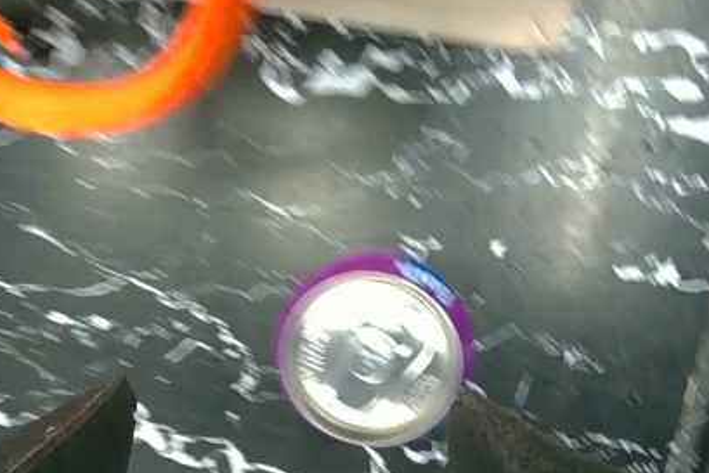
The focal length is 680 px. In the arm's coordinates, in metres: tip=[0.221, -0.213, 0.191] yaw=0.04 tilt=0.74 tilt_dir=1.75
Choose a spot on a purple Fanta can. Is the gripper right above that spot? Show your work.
Purple Fanta can: at (373, 336)
Where the gripper would land: (316, 350)
Error right in the image ~ 0.017 m
Error up in the image ~ 0.005 m
Image right, in the arm's axes = (cos(yaw), sin(yaw)) = (cos(0.04), sin(0.04)) = (0.999, 0.040)
Image up, in the arm's axes = (-sin(yaw), cos(yaw)) = (-0.040, 0.999)
Move = error right * image right + error up * image up = 0.017 * (0.999, 0.040) + 0.005 * (-0.040, 0.999) = (0.017, 0.006) m
Target = tip + move = (0.221, -0.213) + (0.017, 0.006) = (0.238, -0.207) m
Distance to move = sqrt(0.017**2 + 0.006**2) = 0.018 m
Lined up (within 0.02 m)? 0.018 < 0.02, so yes
